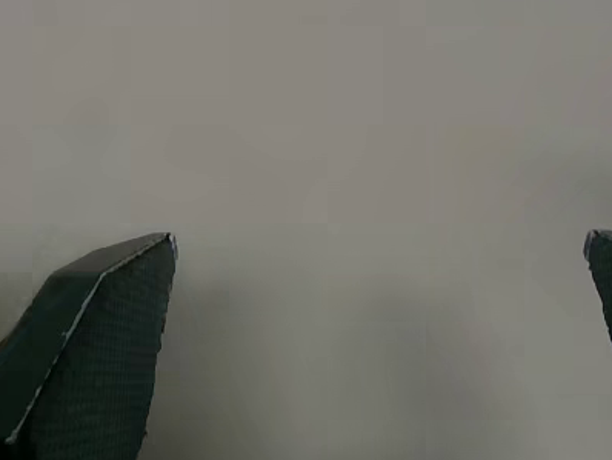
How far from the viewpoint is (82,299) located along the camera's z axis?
7.1cm

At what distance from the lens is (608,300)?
9.3cm

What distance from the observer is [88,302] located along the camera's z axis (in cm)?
7.1

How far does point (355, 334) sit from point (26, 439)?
86mm

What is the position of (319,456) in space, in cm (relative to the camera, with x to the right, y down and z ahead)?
(0.2, 4.1, 11.2)

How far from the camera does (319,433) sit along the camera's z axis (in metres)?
0.116

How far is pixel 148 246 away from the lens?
0.091 metres

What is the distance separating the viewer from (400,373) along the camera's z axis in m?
0.130

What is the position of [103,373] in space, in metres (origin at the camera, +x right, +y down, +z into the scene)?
(-0.024, 0.017, 0.074)

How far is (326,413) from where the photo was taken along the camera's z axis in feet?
0.392

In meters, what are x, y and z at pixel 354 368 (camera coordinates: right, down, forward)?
(0.010, 0.029, 0.129)

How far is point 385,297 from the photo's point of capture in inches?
5.81

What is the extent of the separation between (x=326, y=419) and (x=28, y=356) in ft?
0.221

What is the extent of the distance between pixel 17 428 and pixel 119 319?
2.2 centimetres

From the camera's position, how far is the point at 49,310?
0.229 ft
